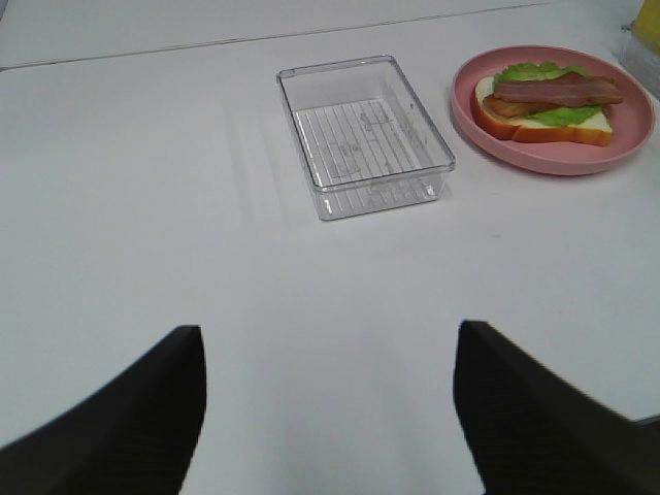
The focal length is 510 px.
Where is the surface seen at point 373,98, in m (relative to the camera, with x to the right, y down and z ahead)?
(0.054, -0.150, 0.602)

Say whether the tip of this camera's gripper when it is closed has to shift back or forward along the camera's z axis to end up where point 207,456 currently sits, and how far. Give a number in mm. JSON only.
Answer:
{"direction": "forward", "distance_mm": 220}

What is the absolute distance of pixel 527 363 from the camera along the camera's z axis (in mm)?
96

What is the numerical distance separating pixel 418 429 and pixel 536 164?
28.9 centimetres

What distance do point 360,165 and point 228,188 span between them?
5.39 inches

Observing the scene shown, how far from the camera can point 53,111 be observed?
586 mm

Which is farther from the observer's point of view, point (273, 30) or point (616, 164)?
point (273, 30)

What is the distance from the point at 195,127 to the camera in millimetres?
569

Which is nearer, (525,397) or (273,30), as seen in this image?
(525,397)

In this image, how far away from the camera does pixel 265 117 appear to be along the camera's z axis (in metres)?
0.582

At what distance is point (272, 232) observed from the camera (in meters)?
0.469

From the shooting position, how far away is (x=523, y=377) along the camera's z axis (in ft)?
0.297

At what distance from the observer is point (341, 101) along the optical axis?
0.598 metres

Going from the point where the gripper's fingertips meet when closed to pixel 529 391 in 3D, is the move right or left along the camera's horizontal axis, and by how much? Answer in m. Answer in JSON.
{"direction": "right", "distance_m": 0.034}

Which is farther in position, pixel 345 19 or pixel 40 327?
pixel 345 19

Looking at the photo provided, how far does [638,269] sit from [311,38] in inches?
18.93

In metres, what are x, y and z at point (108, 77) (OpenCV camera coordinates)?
(-0.270, -0.181, 0.631)

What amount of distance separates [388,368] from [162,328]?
17.9 cm

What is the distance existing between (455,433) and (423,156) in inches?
11.12

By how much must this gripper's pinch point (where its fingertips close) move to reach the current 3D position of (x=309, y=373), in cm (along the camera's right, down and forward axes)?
(-1.4, 7.9, 25.8)

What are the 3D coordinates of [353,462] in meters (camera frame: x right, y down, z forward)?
(0.016, 0.157, 0.338)

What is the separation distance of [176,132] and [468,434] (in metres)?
0.513

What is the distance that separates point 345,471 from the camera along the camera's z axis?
334 millimetres

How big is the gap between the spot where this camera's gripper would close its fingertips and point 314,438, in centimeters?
25.5

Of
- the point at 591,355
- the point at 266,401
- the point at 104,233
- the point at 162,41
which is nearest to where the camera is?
the point at 266,401

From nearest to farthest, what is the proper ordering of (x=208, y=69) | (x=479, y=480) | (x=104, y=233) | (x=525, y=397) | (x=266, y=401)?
(x=525, y=397)
(x=479, y=480)
(x=266, y=401)
(x=104, y=233)
(x=208, y=69)

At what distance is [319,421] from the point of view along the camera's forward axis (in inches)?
14.03
